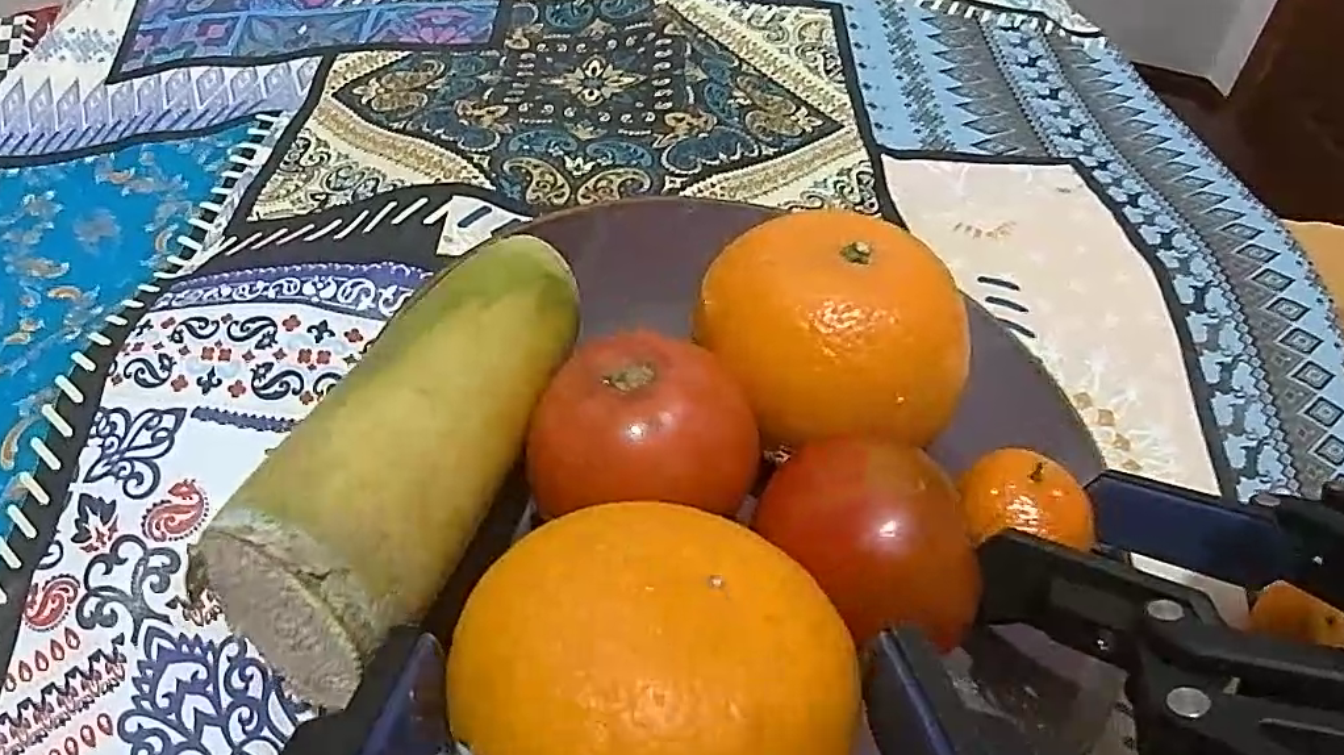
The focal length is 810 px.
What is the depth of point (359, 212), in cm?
23.7
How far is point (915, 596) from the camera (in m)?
0.141
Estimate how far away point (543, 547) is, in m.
0.115
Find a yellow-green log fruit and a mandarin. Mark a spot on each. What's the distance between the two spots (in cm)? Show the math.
Yellow-green log fruit: at (333, 549), depth ≈ 10.8 cm
Mandarin: at (838, 317), depth ≈ 16.8 cm
Difference across the image ≈ 9.4 cm
Depth difference = 16.8 − 10.8 = 6.0 cm
Straight-line distance = √(difference across the image² + depth difference²) = √(9.4² + 6.0²) = 11.2 cm
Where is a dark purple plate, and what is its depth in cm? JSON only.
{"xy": [641, 258], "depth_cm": 22.7}
